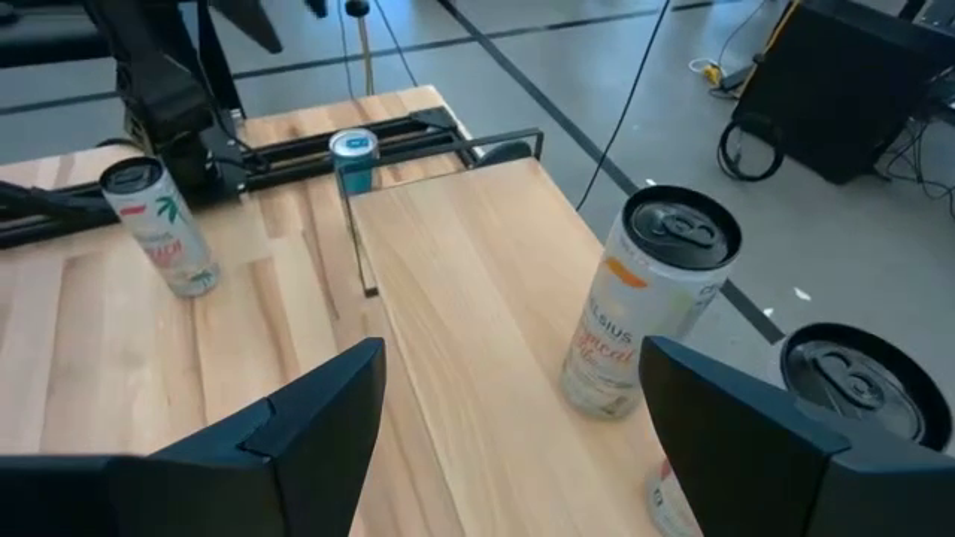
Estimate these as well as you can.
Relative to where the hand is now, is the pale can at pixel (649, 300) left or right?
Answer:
Confirmed: right.
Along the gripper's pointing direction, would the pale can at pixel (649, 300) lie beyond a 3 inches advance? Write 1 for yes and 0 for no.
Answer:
1
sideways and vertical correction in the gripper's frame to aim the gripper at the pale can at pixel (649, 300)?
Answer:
Go 2.8 inches to the right and 1.4 inches down.
